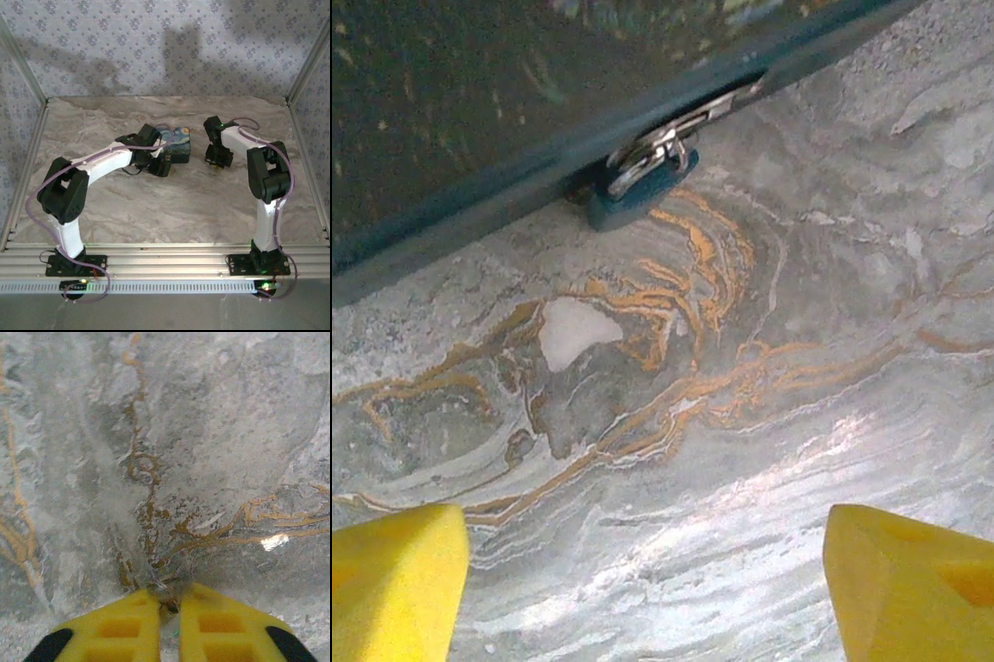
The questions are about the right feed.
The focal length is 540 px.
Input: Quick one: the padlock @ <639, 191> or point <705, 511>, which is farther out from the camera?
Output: Point <705, 511>
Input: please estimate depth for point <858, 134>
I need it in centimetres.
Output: ~15.9 centimetres
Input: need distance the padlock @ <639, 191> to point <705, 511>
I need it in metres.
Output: ~0.095 metres
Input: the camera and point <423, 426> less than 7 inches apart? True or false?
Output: True
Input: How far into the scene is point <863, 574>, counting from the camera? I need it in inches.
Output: ~3.2 inches
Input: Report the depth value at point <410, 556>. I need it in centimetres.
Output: ~7.2 centimetres
